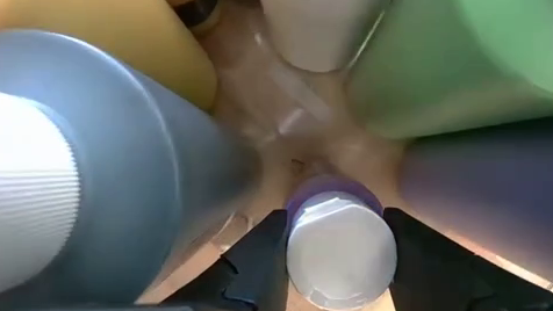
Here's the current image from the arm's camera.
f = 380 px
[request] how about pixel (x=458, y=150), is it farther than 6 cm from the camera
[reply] yes
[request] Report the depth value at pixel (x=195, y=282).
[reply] About 6.6 cm.
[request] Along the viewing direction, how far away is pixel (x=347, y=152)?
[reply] That's 19.4 cm.
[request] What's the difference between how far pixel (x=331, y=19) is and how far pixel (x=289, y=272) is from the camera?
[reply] Depth difference is 2.8 cm.
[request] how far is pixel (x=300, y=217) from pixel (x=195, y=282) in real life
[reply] Best guess: 3.5 cm.
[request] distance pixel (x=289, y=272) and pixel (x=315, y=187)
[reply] ~3.0 cm
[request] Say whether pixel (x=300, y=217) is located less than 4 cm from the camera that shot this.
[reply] no
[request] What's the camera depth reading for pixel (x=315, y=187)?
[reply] 11.2 cm.
